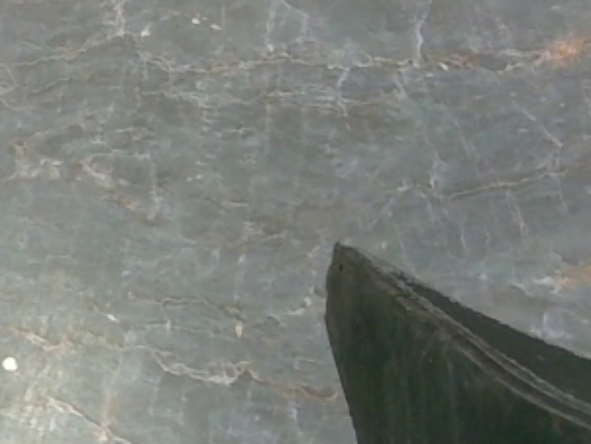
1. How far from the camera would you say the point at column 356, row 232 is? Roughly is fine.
roughly 0.40 metres
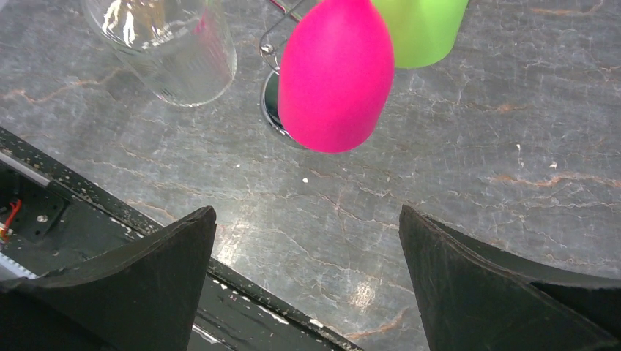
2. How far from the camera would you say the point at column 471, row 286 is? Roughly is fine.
roughly 0.08 metres
